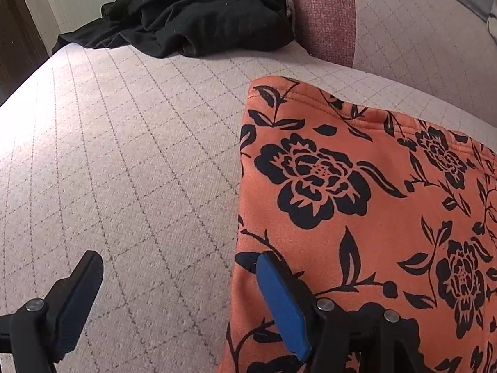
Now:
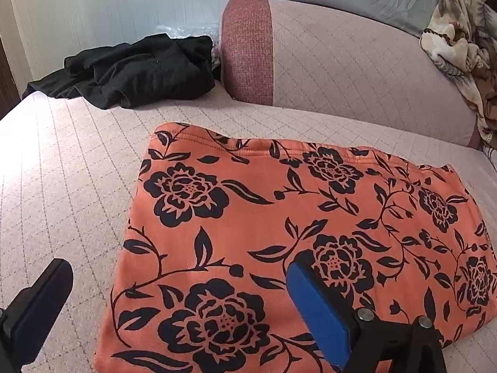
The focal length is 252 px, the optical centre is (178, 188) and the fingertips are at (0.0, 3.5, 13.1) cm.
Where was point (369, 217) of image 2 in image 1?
[478, 220]
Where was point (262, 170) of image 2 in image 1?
[387, 151]
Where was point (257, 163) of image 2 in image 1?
[379, 141]
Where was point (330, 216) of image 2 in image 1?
[453, 216]
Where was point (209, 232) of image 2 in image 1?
[355, 236]
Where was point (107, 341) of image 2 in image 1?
out of view
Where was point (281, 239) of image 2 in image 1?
[422, 244]
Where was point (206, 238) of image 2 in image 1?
[353, 245]
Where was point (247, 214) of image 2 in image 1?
[387, 210]
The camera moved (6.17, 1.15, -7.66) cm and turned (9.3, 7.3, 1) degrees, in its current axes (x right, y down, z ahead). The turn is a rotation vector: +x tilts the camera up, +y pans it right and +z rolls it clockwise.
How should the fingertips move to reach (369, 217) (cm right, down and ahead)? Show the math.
Match in image 1: (478, 220)
Lens distortion: too large to triangulate
Depth: about 19.4 cm
Right of the camera: about 18.9 cm
Down from the camera: about 2.9 cm
From the fingertips = (right, down, depth) - fingertips = (18.9, 2.9, 19.4) - (0.0, 3.5, 13.1) = (18.9, -0.6, 6.3) cm
If I closed now, would that point be between the fingertips? no
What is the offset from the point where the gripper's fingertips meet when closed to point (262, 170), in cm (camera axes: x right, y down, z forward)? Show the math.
Match in image 1: (387, 151)
Lens distortion: too large to triangulate
Depth: about 24.3 cm
Right of the camera: about 8.5 cm
Down from the camera: about -1.7 cm
From the fingertips = (right, down, depth) - fingertips = (8.5, -1.7, 24.3) - (0.0, 3.5, 13.1) = (8.5, -5.2, 11.2) cm
If I closed now, would that point be between the fingertips? no
